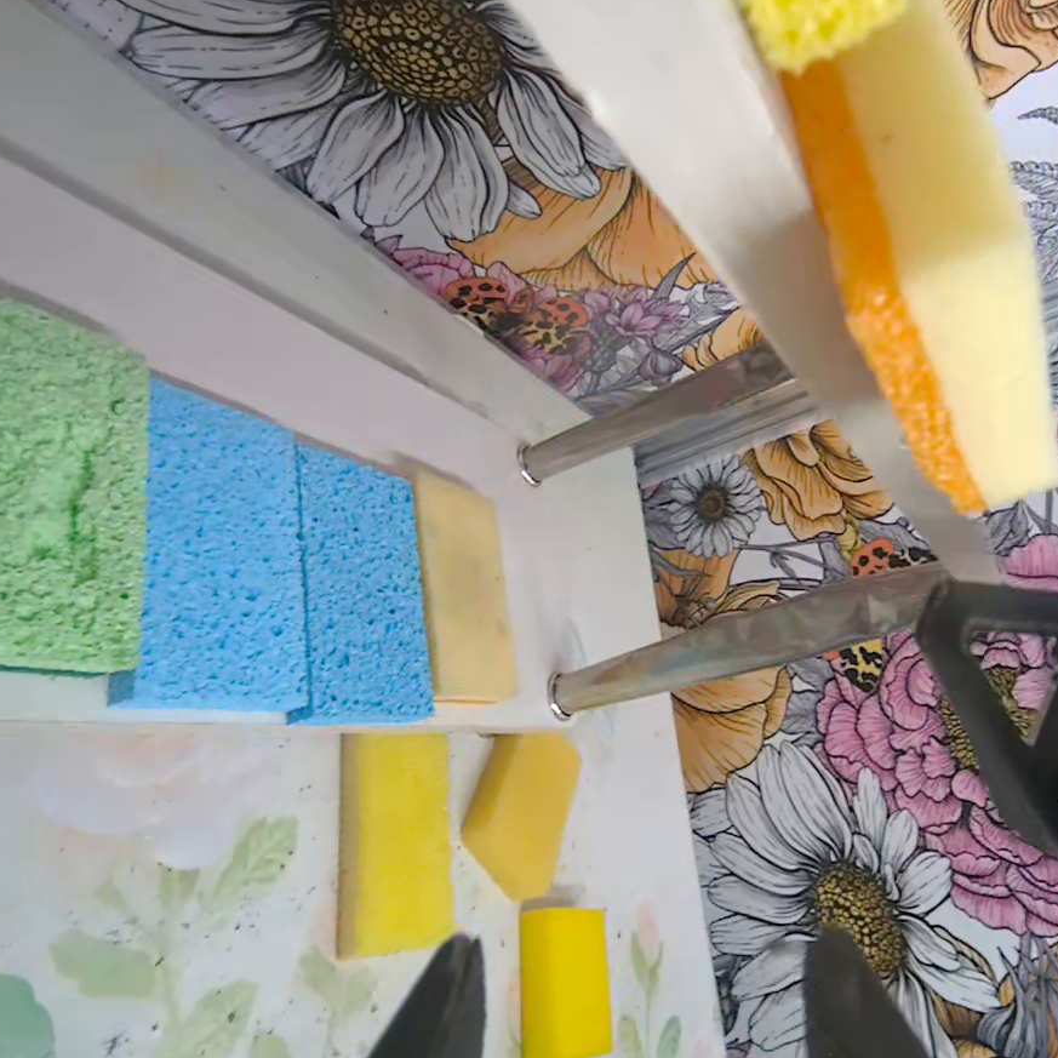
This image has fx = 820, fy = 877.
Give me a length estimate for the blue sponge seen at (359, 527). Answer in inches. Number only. 4.7
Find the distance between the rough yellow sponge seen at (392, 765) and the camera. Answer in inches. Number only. 18.2
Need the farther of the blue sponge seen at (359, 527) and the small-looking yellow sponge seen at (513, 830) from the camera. small-looking yellow sponge
